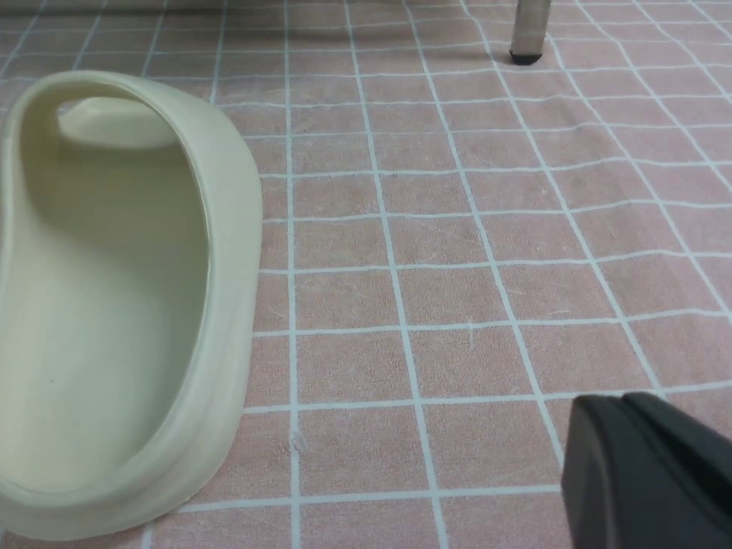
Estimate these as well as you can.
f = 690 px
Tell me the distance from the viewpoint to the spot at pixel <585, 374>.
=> 29.1 cm
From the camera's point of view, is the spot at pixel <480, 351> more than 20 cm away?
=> yep
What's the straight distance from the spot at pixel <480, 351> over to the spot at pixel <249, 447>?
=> 10.5 cm
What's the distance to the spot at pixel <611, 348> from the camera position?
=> 30.3 cm
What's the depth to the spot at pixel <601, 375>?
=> 29.1 cm
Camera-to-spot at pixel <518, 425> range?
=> 27.1 cm
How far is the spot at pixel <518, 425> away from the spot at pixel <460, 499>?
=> 3.8 cm
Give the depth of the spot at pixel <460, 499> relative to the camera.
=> 25.4 cm
